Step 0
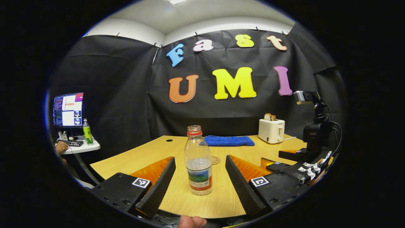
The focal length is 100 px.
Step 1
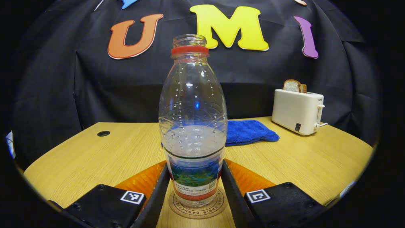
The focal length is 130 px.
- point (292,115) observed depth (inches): 13.3
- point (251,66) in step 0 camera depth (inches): 25.5
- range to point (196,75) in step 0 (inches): 30.6
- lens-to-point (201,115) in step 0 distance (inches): 29.1
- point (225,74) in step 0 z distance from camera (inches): 27.4
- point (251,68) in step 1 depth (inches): 17.1
